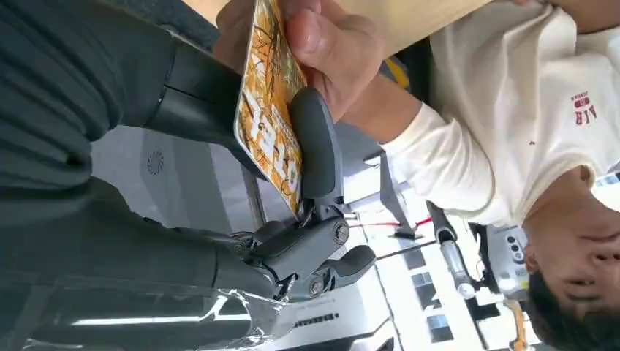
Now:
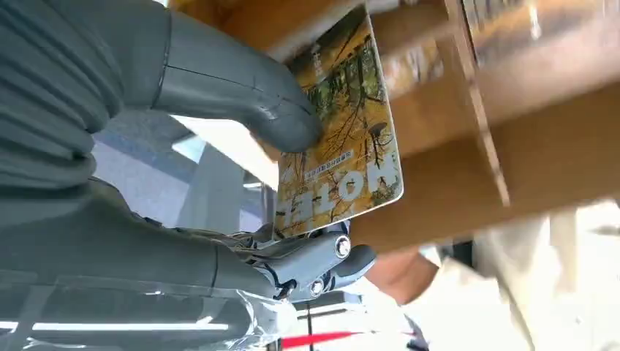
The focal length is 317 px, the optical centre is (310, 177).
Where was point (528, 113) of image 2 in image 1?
out of view
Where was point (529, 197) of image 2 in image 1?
out of view
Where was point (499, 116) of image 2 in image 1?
out of view
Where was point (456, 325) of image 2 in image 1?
[417, 152]
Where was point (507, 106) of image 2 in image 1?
out of view
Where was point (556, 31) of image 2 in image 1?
out of view
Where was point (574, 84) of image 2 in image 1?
out of view
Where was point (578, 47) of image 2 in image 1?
out of view
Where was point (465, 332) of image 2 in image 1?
[425, 157]
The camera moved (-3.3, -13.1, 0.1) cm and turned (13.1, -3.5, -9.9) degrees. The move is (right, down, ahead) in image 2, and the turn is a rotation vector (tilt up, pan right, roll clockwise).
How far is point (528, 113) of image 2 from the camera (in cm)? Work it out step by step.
Match in image 1: out of view, so can't triangulate
Depth: about 18.5 cm
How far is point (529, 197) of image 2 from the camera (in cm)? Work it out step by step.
Match in image 1: out of view, so can't triangulate
Depth: about 16.6 cm
